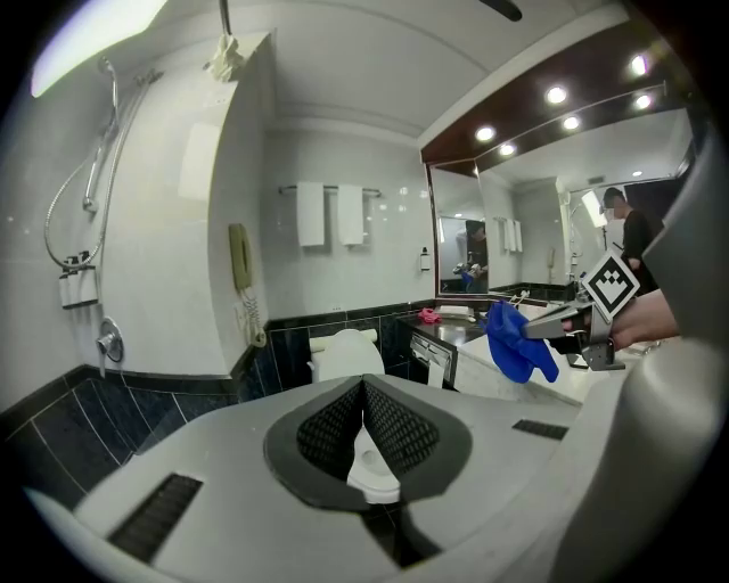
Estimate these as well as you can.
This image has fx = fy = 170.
the toilet @ (343,354) z-depth = 84.8 cm.
the cloth @ (518,343) z-depth = 20.9 cm.
pixel (370,402) z-depth = 9.5 cm.
pixel (235,353) z-depth = 43.2 cm.
pixel (269,377) z-depth = 74.3 cm.
pixel (326,420) z-depth = 7.0 cm.
range to pixel (431,335) = 84.1 cm.
